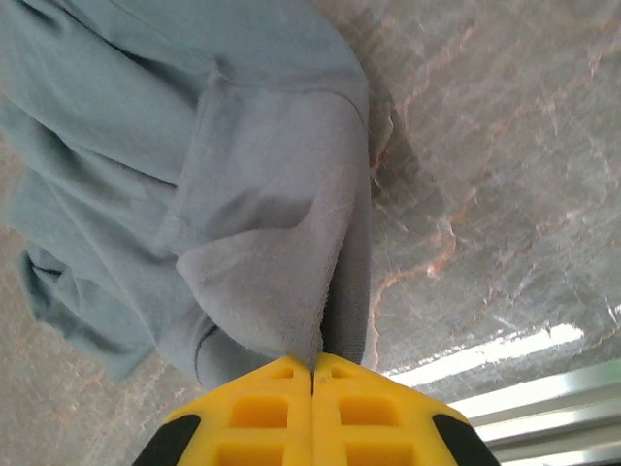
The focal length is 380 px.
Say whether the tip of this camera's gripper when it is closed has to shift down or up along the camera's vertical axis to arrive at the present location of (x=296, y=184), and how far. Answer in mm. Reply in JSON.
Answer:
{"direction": "up", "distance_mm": 62}

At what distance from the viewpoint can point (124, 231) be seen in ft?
0.944

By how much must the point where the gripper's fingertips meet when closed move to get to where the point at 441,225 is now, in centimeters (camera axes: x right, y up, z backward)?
(6.9, 3.7, -11.6)

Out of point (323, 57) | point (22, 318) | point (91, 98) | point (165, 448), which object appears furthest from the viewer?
point (22, 318)

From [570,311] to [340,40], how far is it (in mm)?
187

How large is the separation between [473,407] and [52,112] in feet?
1.154

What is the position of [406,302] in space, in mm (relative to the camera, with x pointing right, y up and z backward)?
(54, -43, -223)

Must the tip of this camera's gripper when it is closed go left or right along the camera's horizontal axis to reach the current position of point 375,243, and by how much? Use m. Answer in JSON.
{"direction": "right", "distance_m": 0.036}

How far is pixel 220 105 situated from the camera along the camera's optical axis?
245 millimetres

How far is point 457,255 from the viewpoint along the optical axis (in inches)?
8.17

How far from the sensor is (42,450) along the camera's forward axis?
0.418 metres

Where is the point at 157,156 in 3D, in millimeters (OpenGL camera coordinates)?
(-111, 52, -268)

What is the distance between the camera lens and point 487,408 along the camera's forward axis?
0.211 meters

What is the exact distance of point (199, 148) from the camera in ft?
0.826

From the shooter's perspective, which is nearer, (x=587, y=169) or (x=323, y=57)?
(x=587, y=169)

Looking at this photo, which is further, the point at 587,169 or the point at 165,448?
the point at 587,169

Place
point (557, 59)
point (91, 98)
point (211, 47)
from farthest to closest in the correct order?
point (91, 98)
point (211, 47)
point (557, 59)

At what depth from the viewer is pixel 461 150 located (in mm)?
199

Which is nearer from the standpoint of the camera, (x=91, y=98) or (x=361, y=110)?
(x=361, y=110)

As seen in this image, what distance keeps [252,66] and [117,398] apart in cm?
31.7

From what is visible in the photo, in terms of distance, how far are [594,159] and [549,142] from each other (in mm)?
21

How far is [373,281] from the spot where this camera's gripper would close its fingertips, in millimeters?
141

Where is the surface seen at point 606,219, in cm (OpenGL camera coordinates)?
(13.8, 0.5, -17.7)

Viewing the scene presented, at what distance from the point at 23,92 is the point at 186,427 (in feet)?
1.093

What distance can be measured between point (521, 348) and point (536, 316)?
1.9 centimetres

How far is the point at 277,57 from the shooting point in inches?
9.07

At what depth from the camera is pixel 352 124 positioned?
8.21 inches
